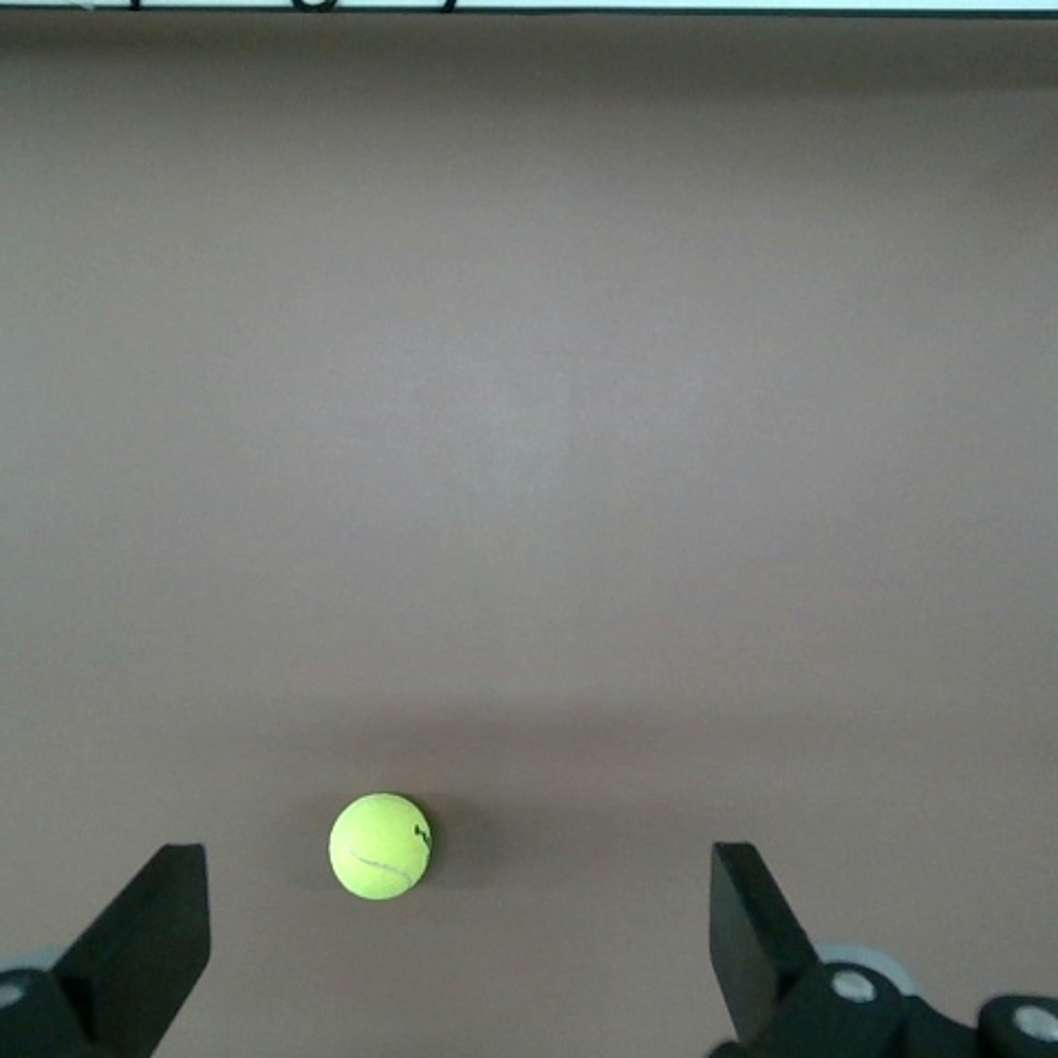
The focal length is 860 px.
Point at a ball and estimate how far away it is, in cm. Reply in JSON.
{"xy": [378, 847], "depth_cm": 52.3}
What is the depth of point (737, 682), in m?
0.578
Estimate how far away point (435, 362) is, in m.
0.582
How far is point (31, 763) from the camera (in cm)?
58.8
